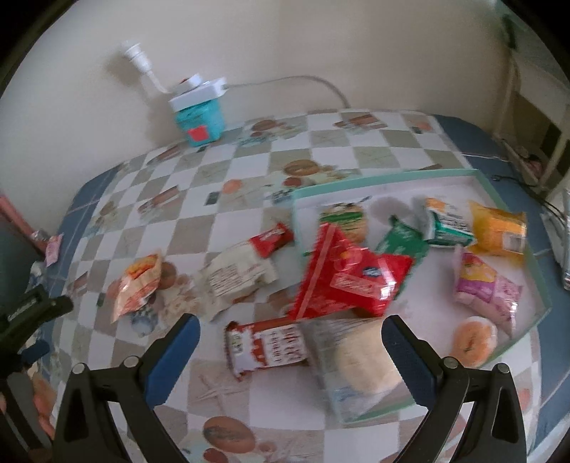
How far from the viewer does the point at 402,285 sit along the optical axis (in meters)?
0.171

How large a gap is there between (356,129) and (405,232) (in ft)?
0.838

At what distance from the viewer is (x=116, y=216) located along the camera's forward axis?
338 millimetres

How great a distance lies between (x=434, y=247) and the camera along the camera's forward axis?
0.679 feet

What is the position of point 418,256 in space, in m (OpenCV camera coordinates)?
(0.121, 0.005, 0.180)

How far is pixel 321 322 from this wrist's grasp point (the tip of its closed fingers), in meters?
0.039

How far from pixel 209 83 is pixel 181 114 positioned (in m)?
0.084

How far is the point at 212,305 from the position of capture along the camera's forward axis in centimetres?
20.7

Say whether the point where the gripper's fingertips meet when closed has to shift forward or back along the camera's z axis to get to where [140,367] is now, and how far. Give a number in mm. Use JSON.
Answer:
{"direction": "back", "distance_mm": 71}

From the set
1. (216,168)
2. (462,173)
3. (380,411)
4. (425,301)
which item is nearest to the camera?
(380,411)

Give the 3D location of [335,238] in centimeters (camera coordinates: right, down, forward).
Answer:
(3.1, -0.8, 14.4)

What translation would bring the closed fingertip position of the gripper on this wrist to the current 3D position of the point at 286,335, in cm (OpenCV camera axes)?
(-0.3, 3.1, 3.9)

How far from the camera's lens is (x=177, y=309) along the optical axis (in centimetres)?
22.0

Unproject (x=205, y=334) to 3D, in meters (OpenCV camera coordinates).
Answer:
(-0.086, 0.086, 0.202)

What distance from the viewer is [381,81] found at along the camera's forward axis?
0.332 metres

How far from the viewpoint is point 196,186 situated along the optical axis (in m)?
0.324

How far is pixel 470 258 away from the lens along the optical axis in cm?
16.3

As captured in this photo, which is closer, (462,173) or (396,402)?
(396,402)

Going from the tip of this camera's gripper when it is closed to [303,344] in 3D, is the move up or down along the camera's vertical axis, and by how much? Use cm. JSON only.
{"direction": "down", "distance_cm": 3.8}

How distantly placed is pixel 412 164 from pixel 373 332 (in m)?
0.272

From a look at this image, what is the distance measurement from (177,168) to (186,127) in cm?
8.9

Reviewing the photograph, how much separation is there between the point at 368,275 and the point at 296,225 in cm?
10.1

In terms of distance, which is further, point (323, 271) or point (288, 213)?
point (288, 213)

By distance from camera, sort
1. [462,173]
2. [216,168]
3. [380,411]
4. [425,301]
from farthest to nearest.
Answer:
[216,168], [462,173], [425,301], [380,411]

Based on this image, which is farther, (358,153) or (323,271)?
(358,153)

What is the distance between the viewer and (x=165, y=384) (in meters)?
0.065

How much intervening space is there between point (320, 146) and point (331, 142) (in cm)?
2.1
